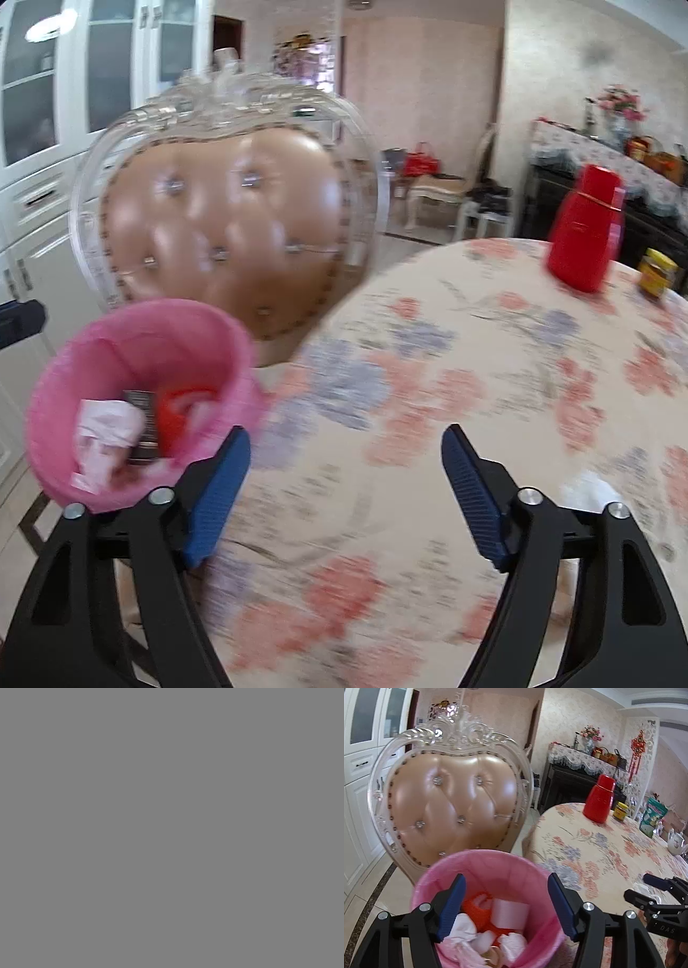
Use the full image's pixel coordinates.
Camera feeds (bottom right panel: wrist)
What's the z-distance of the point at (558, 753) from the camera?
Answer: Around 2175 mm
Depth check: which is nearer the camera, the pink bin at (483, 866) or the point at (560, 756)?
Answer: The pink bin at (483, 866)
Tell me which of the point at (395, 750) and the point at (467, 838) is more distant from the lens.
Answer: The point at (467, 838)
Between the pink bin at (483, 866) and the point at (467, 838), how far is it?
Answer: Around 184 mm
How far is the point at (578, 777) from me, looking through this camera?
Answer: Around 2228 mm
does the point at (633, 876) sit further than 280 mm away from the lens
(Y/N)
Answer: Y
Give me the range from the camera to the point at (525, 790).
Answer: Around 555 mm
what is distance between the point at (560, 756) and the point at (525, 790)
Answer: Around 2028 mm
